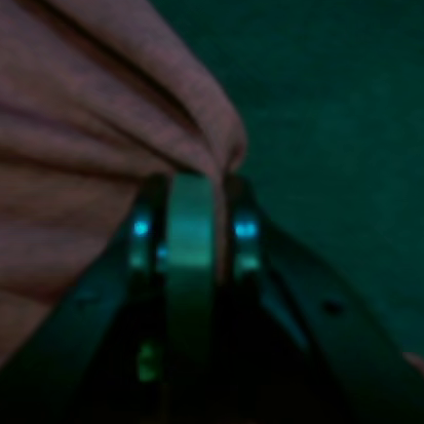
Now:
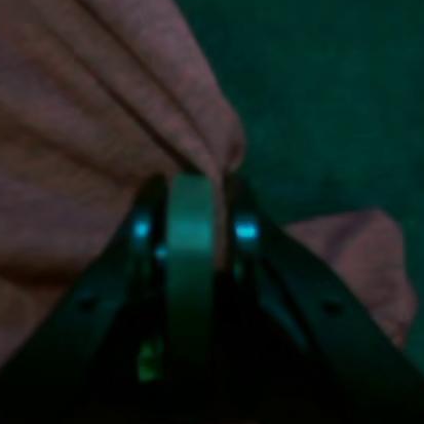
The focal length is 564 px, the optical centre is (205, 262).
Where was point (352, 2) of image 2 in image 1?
[328, 151]
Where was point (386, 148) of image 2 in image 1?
[363, 277]
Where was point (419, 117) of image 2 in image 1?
[391, 248]
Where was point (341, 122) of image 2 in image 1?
[321, 256]
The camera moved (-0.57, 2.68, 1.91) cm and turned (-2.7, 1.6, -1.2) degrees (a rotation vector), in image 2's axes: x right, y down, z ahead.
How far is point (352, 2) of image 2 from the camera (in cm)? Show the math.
Match in image 1: (328, 151)
Lens distortion: small
Corrected for the turn = (328, 151) rotated by (2.7, -1.6, 1.2) degrees = (315, 126)
Shift in y = 126 - 2 = 124 px
Pixels from centre = 126 - 262 = -136 px
Depth = (focal length * move down - pixels from centre * move ahead) / shift = (564 * 2.68 - (-136) * 1.91) / 124 = (1511.52 - (-259.76)) / 124 = 1771.28 / 124 = 14.3 cm
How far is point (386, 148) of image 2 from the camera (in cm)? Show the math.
Match in image 1: (363, 277)
Lens distortion: small
Corrected for the turn = (363, 277) rotated by (2.7, -1.6, 1.2) degrees = (346, 254)
Shift in y = 254 - 148 = 106 px
Pixels from centre = 254 - 262 = -8 px
Depth = (focal length * move down - pixels from centre * move ahead) / shift = (564 * 2.68 - (-8) * 1.91) / 106 = (1511.52 - (-15.28)) / 106 = 1526.8 / 106 = 14.4 cm
